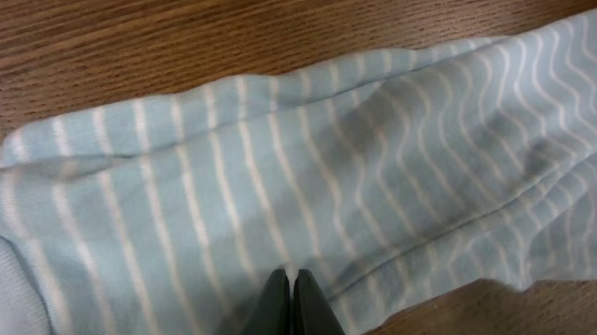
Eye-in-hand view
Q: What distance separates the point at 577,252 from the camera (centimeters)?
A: Roughly 16.6 cm.
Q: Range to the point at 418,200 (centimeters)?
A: 13.7 cm or so.
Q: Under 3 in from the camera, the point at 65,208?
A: no
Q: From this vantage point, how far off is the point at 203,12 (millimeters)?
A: 109 mm.
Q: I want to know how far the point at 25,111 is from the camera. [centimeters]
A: That's 9.6 cm.
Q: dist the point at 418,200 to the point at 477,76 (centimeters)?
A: That's roughly 5.5 cm.
